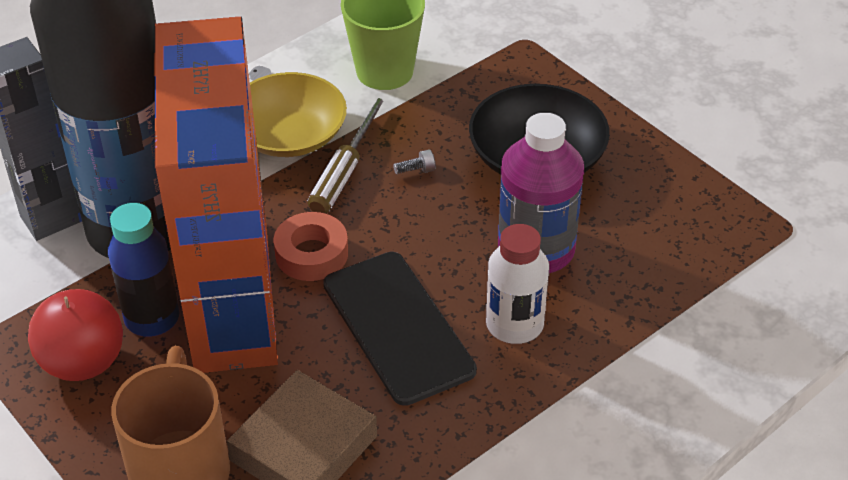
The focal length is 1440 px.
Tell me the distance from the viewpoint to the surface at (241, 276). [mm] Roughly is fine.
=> About 1036mm.
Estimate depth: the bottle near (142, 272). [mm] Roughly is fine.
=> About 1081mm.
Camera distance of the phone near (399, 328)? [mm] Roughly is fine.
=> About 1128mm.
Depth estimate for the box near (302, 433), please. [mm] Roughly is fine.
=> About 1037mm.
